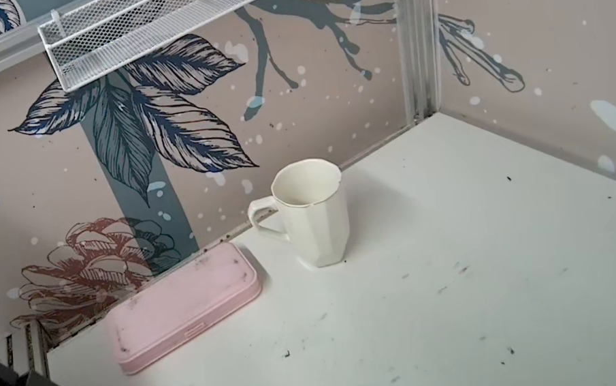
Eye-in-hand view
**Question:** how far between the point at 128,11 and the point at 540,228
Use cm.
**Answer:** 53.2 centimetres

**Question:** how far between the point at 476,133 and the point at 125,138
Use cm.
**Answer:** 52.1 centimetres

**Question:** how far between the point at 440,259 and the point at 52,357
Use cm.
**Answer:** 51.1 centimetres

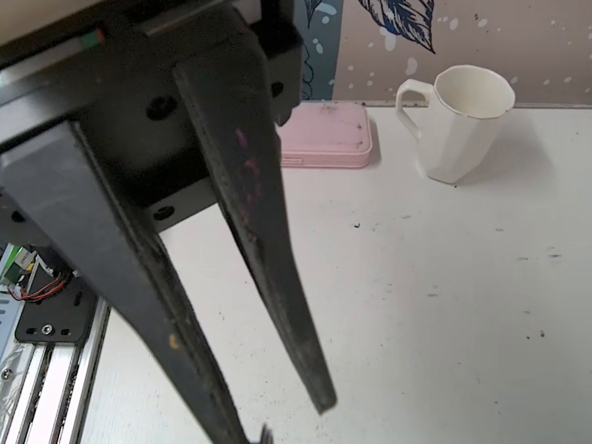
**Question:** how far between the point at 94,134 and the point at 216,182
Use cm.
**Answer:** 3.1 centimetres

**Question:** how far between the point at 506,159 and the point at 419,182
Use cm.
**Answer:** 12.6 centimetres

**Question:** how far between the point at 433,335 and the point at 497,8
Use cm.
**Answer:** 43.3 centimetres

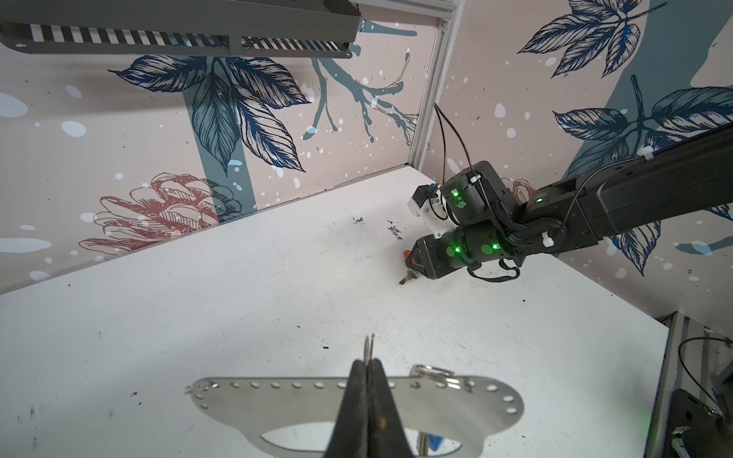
**Question:** how far between the point at 540,72 and the point at 385,16
Use cm.
**Answer:** 37.7 centimetres

**Question:** how far between the point at 402,265 and the point at 307,275
Use cm.
**Answer:** 19.5 centimetres

**Question:** how far between the point at 522,345 and the point at 307,34
Use cm.
**Answer:** 57.3 centimetres

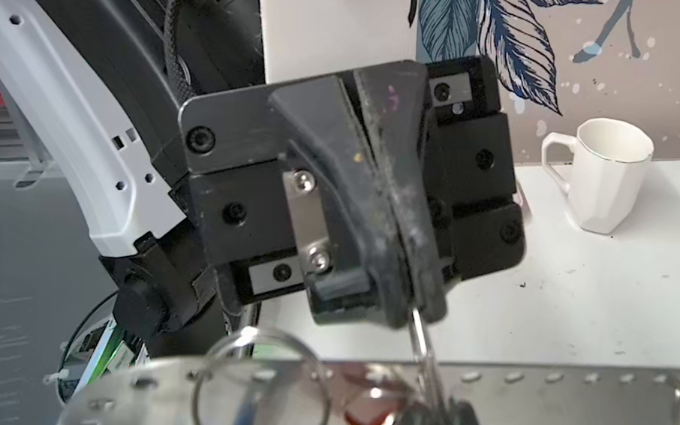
**Question:** how far between the point at 79,289 and the point at 308,63
Use cm.
**Answer:** 48.4 centimetres

**Question:** how far between the point at 72,94 and the point at 112,84
Use cm.
**Answer:** 7.2 centimetres

**Question:** how far between the point at 347,146 and the point at 449,141
Use cm.
**Answer:** 6.7 centimetres

